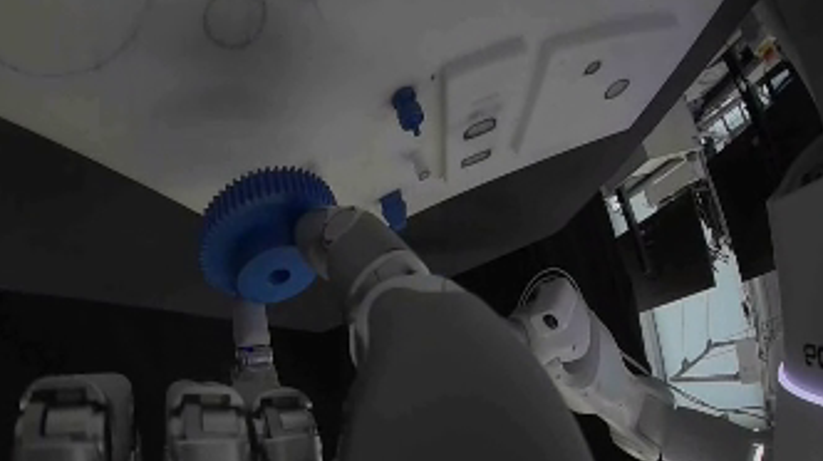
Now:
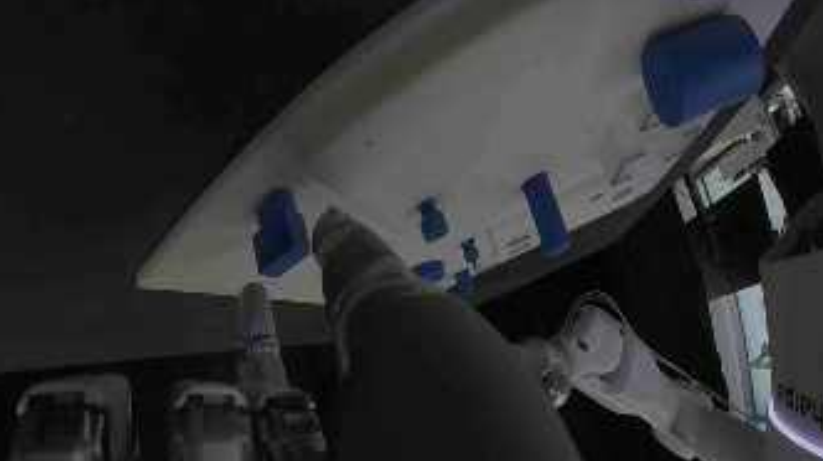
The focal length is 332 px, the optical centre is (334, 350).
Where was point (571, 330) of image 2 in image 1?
[530, 308]
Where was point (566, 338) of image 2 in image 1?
[526, 316]
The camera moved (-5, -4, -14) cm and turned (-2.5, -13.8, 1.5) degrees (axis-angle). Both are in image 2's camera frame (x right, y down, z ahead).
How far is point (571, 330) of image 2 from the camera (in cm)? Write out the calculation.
Same point in image 1: (530, 308)
Lens distortion: too large to triangulate
Depth by eye: about 40.6 cm
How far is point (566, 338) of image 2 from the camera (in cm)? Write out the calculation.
Same point in image 1: (526, 316)
Lens distortion: too large to triangulate
Depth by eye: about 41.6 cm
